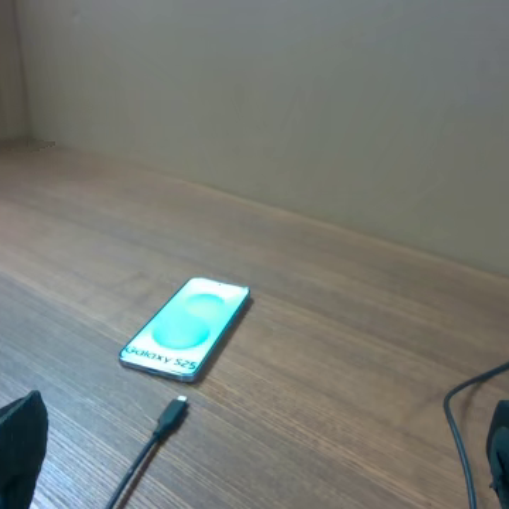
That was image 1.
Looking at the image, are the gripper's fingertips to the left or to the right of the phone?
Right
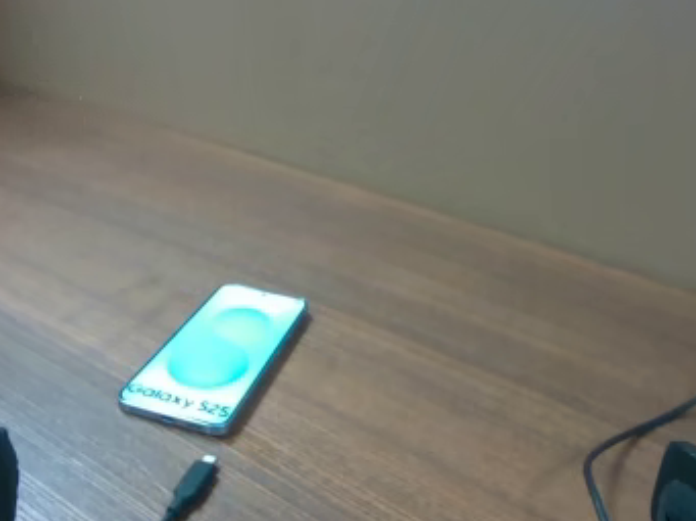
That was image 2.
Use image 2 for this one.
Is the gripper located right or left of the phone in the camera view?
Right
